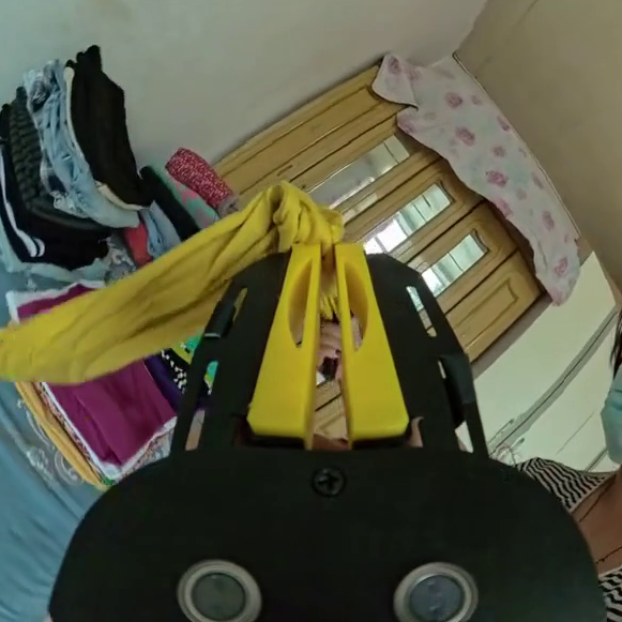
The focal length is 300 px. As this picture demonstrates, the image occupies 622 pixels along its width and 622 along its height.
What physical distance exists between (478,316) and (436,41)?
2106 mm

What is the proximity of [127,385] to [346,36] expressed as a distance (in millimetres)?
1754

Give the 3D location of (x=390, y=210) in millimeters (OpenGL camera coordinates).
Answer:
(465, 578, -1643)

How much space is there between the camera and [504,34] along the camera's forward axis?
136.1 cm

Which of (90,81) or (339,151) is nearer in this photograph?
(90,81)

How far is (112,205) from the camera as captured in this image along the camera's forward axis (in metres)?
0.567

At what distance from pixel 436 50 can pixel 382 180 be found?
145.3cm

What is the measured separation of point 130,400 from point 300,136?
1.591 m

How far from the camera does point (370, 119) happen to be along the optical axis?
5.045ft

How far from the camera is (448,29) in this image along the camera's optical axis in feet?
4.751

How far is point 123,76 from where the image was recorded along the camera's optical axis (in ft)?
2.191

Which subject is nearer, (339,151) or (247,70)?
(247,70)

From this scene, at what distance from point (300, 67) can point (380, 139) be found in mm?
641

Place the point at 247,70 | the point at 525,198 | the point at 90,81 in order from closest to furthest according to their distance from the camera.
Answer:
the point at 90,81 → the point at 247,70 → the point at 525,198

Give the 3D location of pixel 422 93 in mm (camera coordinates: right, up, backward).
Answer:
(718, 1369, -1504)

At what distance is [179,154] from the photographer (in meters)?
1.132

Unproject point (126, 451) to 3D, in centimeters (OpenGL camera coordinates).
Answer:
(-31.4, -25.4, -44.4)

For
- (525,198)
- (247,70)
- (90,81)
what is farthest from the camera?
(525,198)

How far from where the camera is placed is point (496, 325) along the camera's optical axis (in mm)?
1748

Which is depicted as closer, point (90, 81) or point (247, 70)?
point (90, 81)

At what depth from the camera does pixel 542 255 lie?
1.553m

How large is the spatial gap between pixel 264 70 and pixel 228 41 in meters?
0.308

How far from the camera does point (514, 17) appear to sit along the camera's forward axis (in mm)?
1177
